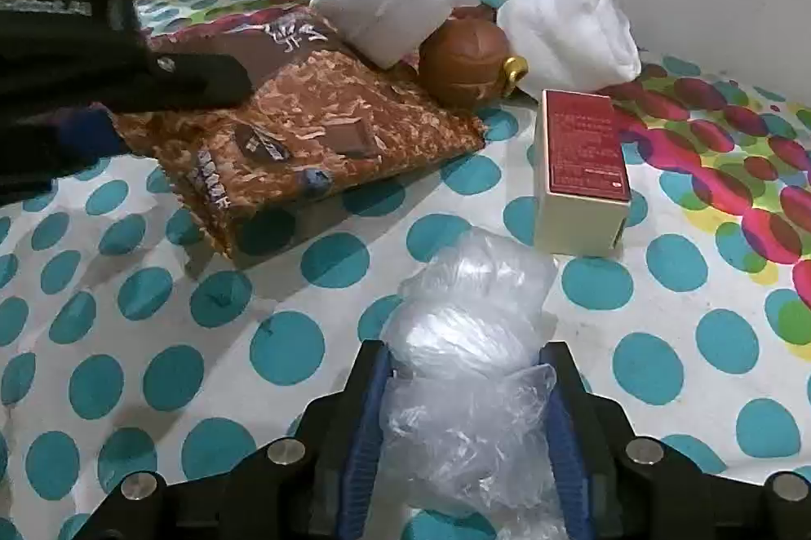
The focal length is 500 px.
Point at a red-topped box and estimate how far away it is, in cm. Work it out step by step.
Position in the image: (580, 173)
Edges: (535, 173), (628, 174)
Apparent size = √((628 - 535)² + (174 - 173)²) = 93 px
True size ≈ 3.2 cm
Depth = focal length × true size / apparent size = 500 × 3.2 / 93 = 17.2 cm
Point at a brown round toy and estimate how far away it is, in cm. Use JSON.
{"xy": [470, 63], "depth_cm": 20.6}
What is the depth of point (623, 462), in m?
0.074
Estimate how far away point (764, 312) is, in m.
0.156
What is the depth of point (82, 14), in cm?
7.9
